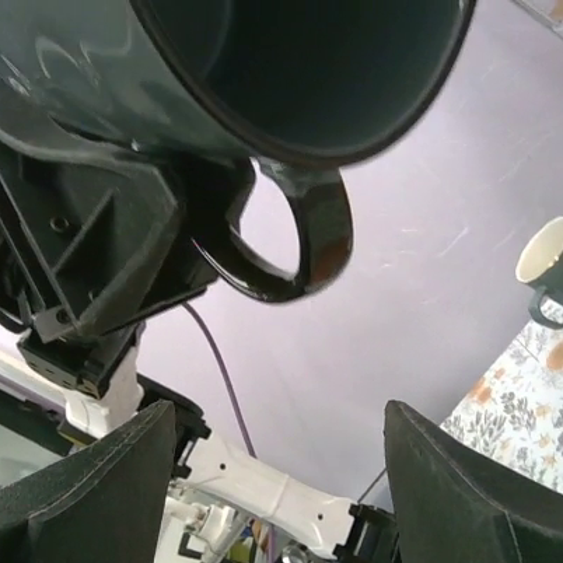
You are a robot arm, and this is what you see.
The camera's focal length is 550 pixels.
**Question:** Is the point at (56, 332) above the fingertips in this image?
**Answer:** yes

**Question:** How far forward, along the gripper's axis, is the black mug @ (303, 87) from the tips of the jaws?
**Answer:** 0.056 metres

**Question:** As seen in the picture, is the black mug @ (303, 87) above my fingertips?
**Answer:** yes

